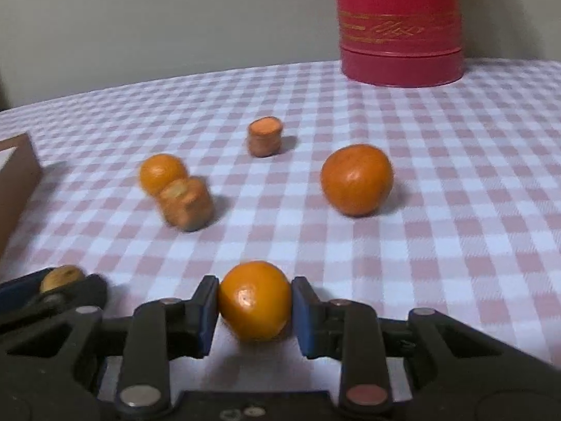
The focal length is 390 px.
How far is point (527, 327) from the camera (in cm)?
12.9
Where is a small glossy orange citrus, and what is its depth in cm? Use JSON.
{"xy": [255, 301], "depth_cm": 12.9}
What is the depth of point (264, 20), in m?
0.511
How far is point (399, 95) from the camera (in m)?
0.360
